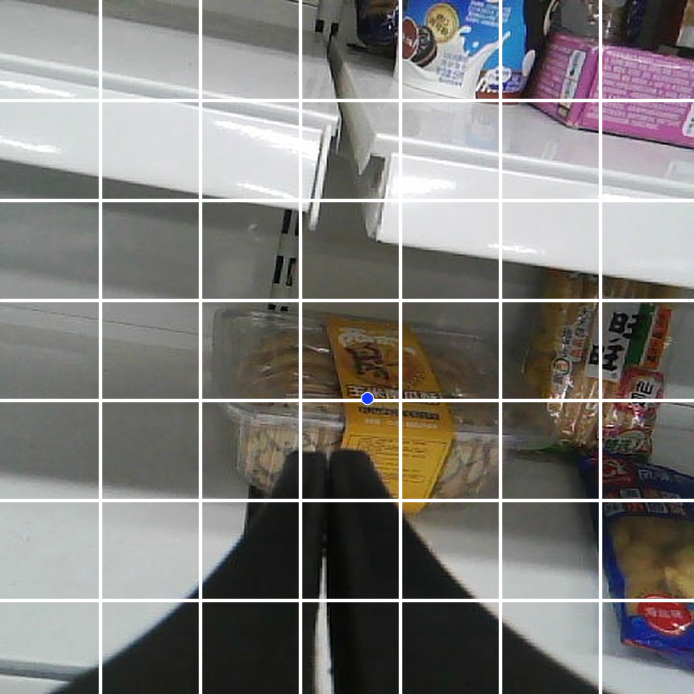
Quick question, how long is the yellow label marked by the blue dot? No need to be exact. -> 15 centimeters.
